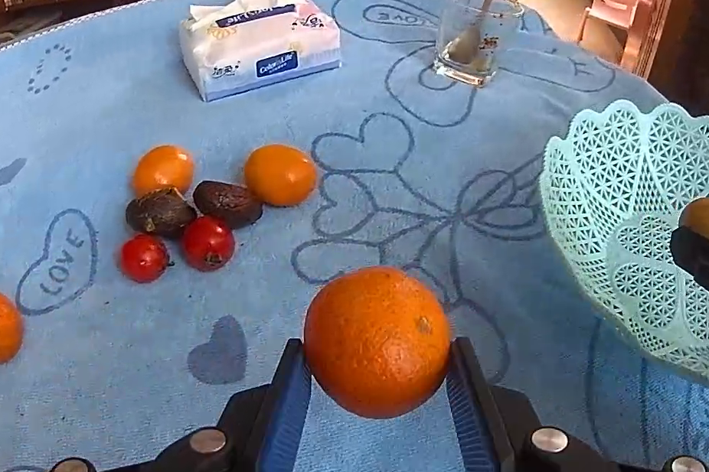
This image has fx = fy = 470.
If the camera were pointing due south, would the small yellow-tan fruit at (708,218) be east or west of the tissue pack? west
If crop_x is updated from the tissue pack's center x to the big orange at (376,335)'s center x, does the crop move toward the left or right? right
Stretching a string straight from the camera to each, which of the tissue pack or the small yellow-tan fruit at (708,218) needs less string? the small yellow-tan fruit
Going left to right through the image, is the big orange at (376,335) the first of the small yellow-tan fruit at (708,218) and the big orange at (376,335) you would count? yes
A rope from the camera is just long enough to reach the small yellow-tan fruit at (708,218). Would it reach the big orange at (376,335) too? yes
